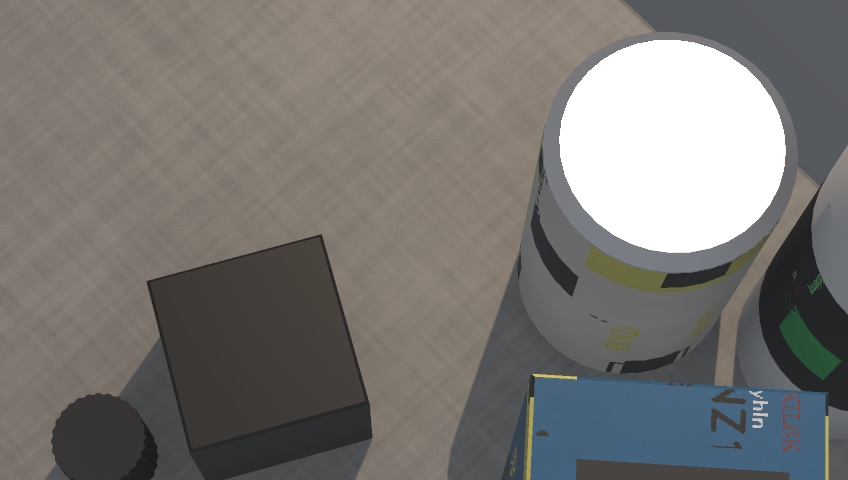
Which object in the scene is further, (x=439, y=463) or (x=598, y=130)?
(x=439, y=463)

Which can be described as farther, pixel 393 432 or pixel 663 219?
pixel 393 432

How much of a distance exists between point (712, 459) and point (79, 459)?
0.216 metres

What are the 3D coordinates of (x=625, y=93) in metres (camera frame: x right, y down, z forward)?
(0.052, -0.038, 0.488)

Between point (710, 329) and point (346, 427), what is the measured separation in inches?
4.71

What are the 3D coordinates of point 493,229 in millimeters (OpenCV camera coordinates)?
(22, -3, 605)

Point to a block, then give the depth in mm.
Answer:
[261,359], 538 mm

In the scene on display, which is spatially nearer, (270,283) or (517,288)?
(270,283)

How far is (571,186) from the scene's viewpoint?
0.480 metres

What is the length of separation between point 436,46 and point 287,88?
51 millimetres

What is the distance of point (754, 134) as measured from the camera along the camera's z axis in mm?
485

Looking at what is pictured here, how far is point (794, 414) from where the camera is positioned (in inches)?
16.26

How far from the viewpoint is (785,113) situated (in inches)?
19.27

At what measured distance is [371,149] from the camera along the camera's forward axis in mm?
612

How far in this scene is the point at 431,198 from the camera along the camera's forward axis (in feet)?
1.994

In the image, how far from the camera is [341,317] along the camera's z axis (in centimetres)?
54.2

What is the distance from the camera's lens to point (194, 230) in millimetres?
604

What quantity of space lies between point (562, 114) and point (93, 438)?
17.3 cm
